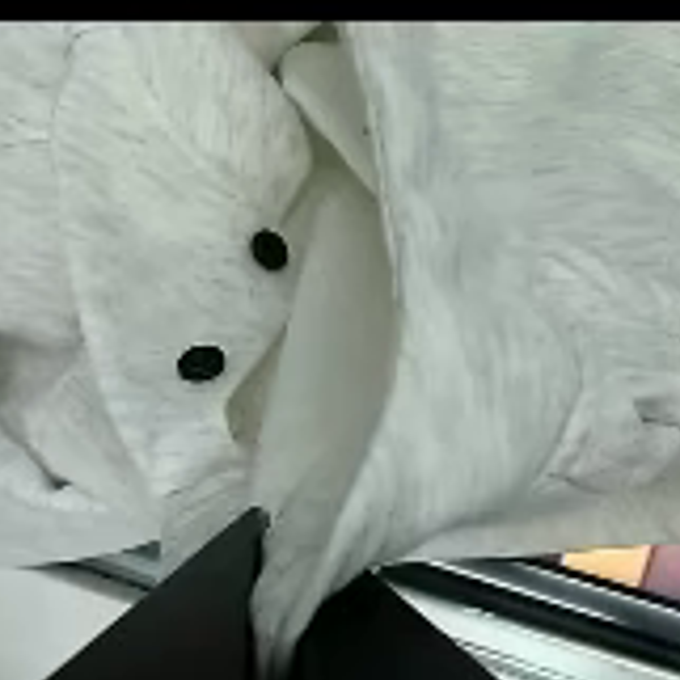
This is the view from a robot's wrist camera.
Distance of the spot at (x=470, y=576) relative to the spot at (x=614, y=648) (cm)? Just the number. 6.4
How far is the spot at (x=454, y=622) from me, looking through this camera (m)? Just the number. 0.411
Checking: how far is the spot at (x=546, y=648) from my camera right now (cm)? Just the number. 40.3
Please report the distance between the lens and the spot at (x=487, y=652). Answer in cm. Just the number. 40.8
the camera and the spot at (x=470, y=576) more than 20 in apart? No
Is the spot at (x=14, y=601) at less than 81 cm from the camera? Yes
